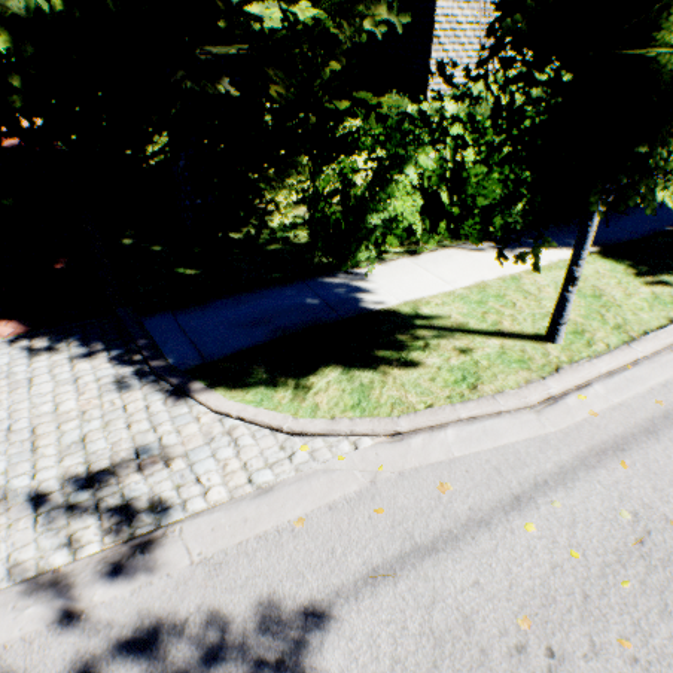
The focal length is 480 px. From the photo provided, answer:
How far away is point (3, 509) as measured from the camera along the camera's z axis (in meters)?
3.42

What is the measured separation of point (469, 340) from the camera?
5192 mm

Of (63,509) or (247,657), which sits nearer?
(247,657)

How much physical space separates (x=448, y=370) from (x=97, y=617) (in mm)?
3469

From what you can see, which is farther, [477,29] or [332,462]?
[477,29]

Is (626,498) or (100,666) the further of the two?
(626,498)

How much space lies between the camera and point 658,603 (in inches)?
110

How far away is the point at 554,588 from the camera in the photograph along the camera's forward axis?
289cm

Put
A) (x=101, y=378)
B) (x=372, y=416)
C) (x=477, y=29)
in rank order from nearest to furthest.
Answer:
(x=372, y=416) < (x=101, y=378) < (x=477, y=29)

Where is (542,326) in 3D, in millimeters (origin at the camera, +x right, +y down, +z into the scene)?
(2385, -92, 5431)

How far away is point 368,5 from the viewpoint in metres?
6.74

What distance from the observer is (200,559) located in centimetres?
310

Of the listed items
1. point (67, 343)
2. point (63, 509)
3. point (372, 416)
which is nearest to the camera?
point (63, 509)

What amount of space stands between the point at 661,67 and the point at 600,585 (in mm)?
3204

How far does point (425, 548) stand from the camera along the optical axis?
3.14 meters

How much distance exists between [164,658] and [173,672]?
0.10m

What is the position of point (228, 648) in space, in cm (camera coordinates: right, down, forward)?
(-61, 178, 263)

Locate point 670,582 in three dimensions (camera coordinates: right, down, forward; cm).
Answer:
(216, 160, 291)

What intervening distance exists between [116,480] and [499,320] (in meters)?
4.26

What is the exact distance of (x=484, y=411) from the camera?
167 inches

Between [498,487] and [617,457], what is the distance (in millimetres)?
1158

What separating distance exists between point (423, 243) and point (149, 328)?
397 centimetres

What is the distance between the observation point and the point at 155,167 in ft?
31.7
